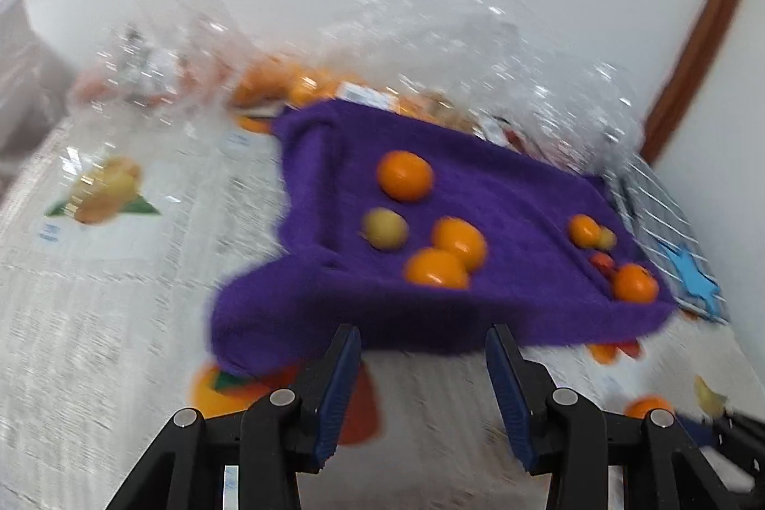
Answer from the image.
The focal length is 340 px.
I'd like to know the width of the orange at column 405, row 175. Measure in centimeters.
4.2 cm
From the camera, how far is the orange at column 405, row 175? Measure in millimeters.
240 mm
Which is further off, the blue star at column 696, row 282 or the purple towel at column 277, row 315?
The blue star
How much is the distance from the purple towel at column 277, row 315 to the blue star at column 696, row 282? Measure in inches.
20.4 in
